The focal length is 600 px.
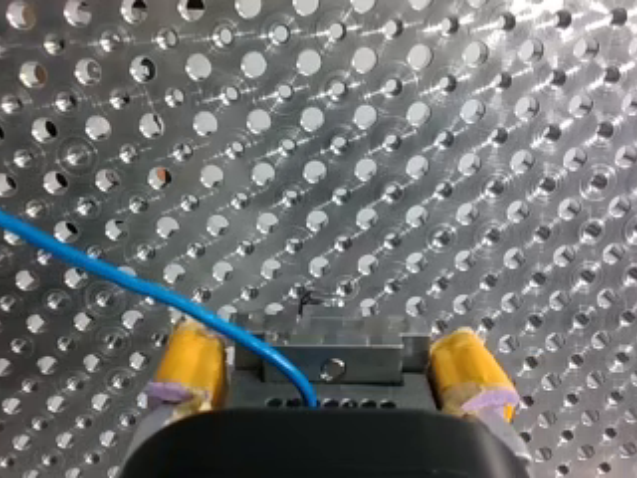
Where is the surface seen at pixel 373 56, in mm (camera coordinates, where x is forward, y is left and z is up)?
(218, -20, 66)

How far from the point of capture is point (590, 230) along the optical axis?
0.792ft

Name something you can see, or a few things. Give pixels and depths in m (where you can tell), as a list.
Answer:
- blue cable [82, 257]
- grey clip block [333, 351]: 0.116 m

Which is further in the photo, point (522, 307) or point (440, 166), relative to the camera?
point (522, 307)

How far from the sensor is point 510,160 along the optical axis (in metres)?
0.231

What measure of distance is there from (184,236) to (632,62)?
0.590ft

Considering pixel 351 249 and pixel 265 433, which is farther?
pixel 351 249

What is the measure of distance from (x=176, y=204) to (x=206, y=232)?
0.016 m

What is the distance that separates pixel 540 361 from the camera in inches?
10.27

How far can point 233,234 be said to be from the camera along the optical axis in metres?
0.240

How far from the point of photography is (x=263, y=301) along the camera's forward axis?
25.0 cm

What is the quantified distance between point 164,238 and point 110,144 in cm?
4.1

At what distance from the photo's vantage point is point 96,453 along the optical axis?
0.275 m

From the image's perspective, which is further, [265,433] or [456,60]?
[456,60]

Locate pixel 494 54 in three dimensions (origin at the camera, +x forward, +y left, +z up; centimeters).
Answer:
(21.8, -6.3, 6.6)

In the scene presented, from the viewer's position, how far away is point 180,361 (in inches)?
4.82

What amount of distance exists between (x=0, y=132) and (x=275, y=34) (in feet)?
0.364

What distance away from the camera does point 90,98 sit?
22.2 centimetres
